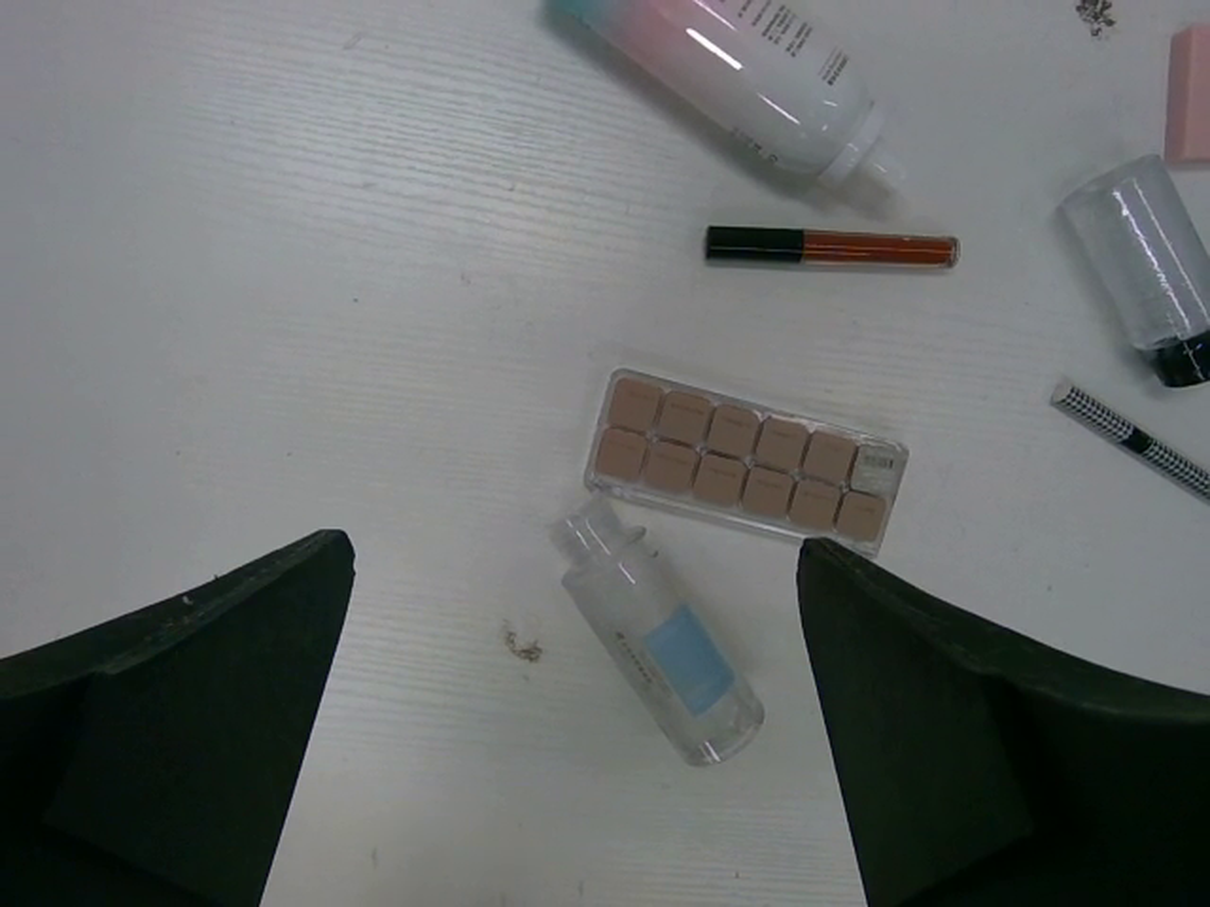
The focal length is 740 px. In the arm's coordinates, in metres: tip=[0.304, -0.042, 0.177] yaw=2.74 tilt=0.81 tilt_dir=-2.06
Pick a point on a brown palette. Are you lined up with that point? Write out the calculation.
Brown palette: pixel (683, 448)
Spot straight below the gripper: (550, 474)
Error right in the image: about 0.053 m
Error up in the image: about 0.012 m
Image right, in the arm's axes = (cos(yaw), sin(yaw)) = (cos(2.74), sin(2.74)) = (-0.920, 0.391)
Image up, in the arm's axes = (-sin(yaw), cos(yaw)) = (-0.391, -0.920)
Move = error right * image right + error up * image up = 0.053 * (-0.920, 0.391) + 0.012 * (-0.391, -0.920) = (-0.053, 0.010) m
Target = tip + move = (0.304, -0.042) + (-0.053, 0.010) = (0.251, -0.032) m
Distance to move = sqrt((-0.053)^2 + 0.010^2) = 0.054 m
Lined up (within 0.02 m)? 0.054 >= 0.02, so no
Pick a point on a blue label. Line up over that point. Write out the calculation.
Blue label: pixel (683, 647)
Spot straight below the gripper: (550, 474)
Error right in the image: about 0.049 m
Error up in the image: about -0.063 m
Image right, in the arm's axes = (cos(yaw), sin(yaw)) = (cos(2.74), sin(2.74)) = (-0.920, 0.391)
Image up, in the arm's axes = (-sin(yaw), cos(yaw)) = (-0.391, -0.920)
Move = error right * image right + error up * image up = 0.049 * (-0.920, 0.391) + (-0.063) * (-0.391, -0.920) = (-0.020, 0.077) m
Target = tip + move = (0.304, -0.042) + (-0.020, 0.077) = (0.284, 0.035) m
Distance to move = sqrt((-0.020)^2 + 0.077^2) = 0.080 m
Lined up before the move (within 0.02 m)? 0.080 >= 0.02, so no
